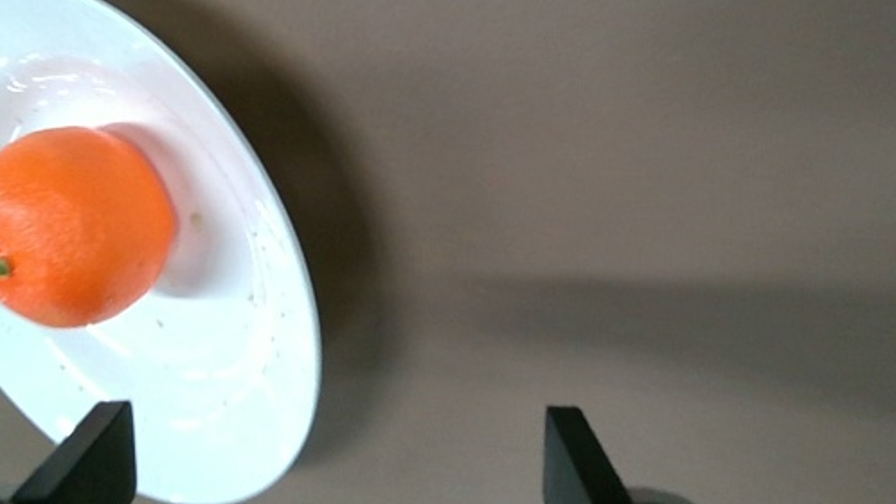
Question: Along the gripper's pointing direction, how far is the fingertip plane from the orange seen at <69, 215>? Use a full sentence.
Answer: Moving straight along its axis, the tool tip reaches the level of the orange seen at <69, 215> after 3.0in.

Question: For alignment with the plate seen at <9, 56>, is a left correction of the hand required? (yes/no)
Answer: Yes

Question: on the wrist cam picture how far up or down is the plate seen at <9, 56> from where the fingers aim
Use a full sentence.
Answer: In the gripper's own frame, the plate seen at <9, 56>'s up/down displacement from the approach line is 3.6in up.

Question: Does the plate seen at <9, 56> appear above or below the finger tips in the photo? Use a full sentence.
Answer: In the photo, the plate seen at <9, 56> is above the finger tips.

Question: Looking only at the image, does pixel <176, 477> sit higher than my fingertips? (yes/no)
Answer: No.

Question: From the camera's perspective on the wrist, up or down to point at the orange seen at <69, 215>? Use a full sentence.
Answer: To line up on the orange seen at <69, 215>, the camera view shows the gripper should go up.

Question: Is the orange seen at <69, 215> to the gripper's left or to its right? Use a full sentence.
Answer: To reach the orange seen at <69, 215>, the hand has to go left.

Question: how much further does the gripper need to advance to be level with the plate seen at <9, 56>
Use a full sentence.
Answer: The fingertips would draw level with the plate seen at <9, 56> after a forward move of 4.6in.

